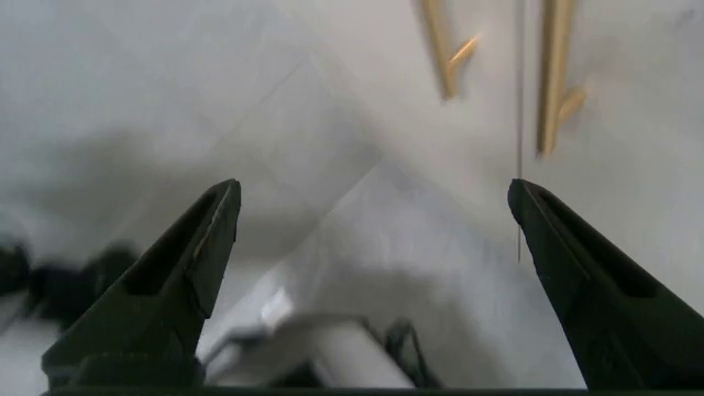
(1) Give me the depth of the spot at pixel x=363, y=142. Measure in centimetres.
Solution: I'd say 82.3 centimetres.
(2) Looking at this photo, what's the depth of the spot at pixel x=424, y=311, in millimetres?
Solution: 774 millimetres from the camera.
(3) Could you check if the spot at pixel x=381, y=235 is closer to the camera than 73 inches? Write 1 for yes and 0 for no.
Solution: 1
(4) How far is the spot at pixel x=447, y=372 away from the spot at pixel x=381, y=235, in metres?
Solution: roughly 0.329 metres
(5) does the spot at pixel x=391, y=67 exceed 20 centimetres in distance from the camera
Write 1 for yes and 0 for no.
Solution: 1
